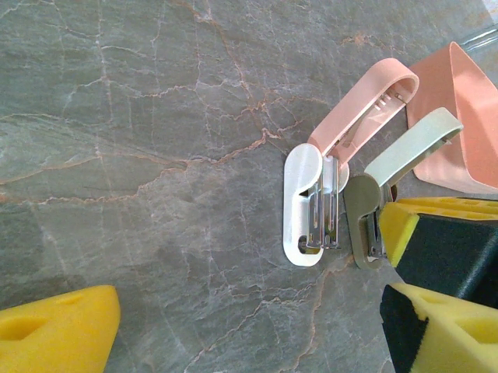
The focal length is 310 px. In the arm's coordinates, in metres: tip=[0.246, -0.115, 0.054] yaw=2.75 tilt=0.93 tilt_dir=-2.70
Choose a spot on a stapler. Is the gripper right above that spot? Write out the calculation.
Stapler: at (299, 194)
Spot straight below the gripper: (178, 286)
Gap right in the picture ≈ 0.065 m
Gap up in the picture ≈ 0.043 m
Picture right, in the arm's axes = (cos(yaw), sin(yaw)) = (cos(2.75), sin(2.75)) = (-0.924, 0.382)
Picture up, in the arm's axes = (-sin(yaw), cos(yaw)) = (-0.382, -0.924)
Move = gap right × picture right + gap up × picture up = 0.065 × (-0.924, 0.382) + 0.043 × (-0.382, -0.924) = (-0.076, -0.015) m
Target = tip + move = (0.246, -0.115) + (-0.076, -0.015) = (0.170, -0.130) m
Distance to move = √((-0.076)² + (-0.015)²) = 0.077 m
Lined up (within 0.02 m)? 0.077 ≥ 0.02, so no
